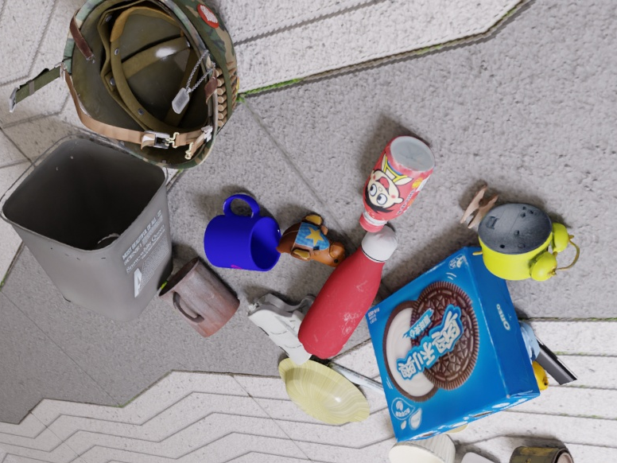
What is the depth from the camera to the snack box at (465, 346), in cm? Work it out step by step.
Edge pixels: (431, 267), (477, 419)
Real size across the view: about 20.9 cm
Apparent size = sqrt((477 - 431)^2 + (419 - 267)^2) = 159 px
Focal length: about 730 px
Depth = focal length * real size / apparent size = 730 * 20.9 / 159 = 96.0 cm
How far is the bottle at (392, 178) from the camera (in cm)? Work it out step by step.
Edge pixels: (421, 140), (367, 231)
Real size across the view: about 12.9 cm
Apparent size = sqrt((421 - 367)^2 + (231 - 140)^2) = 106 px
Depth = focal length * real size / apparent size = 730 * 12.9 / 106 = 88.8 cm
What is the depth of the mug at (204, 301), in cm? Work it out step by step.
Edge pixels: (175, 273), (226, 323)
Real size across the view: about 11.8 cm
Apparent size = sqrt((226 - 175)^2 + (323 - 273)^2) = 71 px
Depth = focal length * real size / apparent size = 730 * 11.8 / 71 = 121.3 cm
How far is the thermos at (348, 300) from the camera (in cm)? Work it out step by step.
Edge pixels: (391, 226), (308, 353)
Real size across the view: about 21.4 cm
Apparent size = sqrt((391 - 308)^2 + (353 - 226)^2) = 152 px
Depth = focal length * real size / apparent size = 730 * 21.4 / 152 = 102.8 cm
